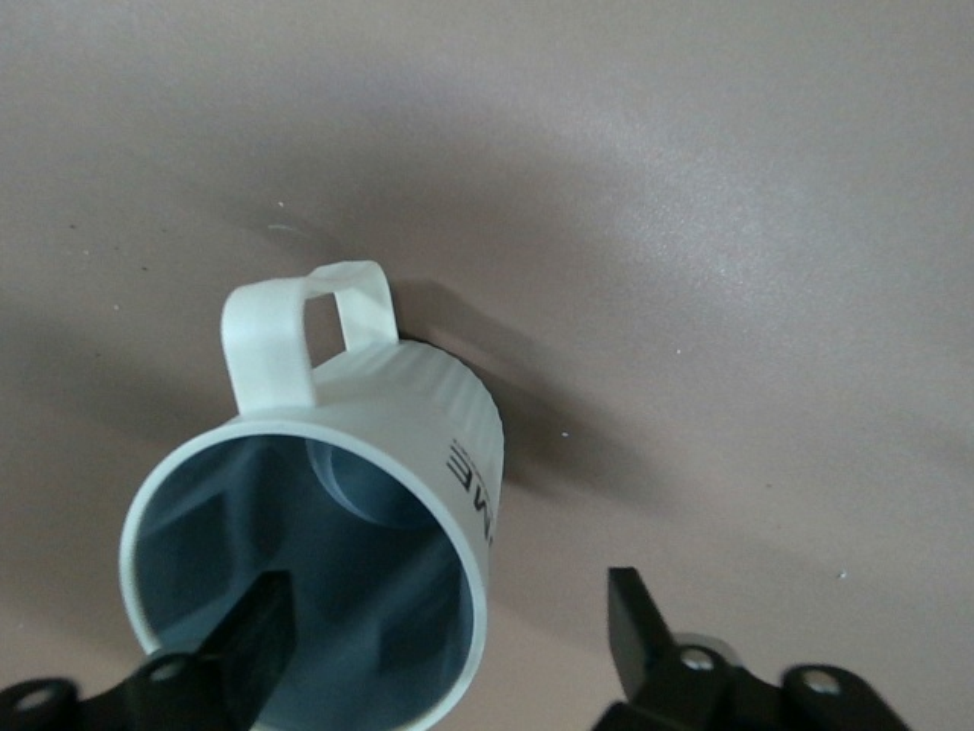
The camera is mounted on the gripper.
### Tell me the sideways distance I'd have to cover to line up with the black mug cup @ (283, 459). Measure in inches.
I can't find the black mug cup in this picture.

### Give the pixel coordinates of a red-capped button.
I can't find the red-capped button in this picture.

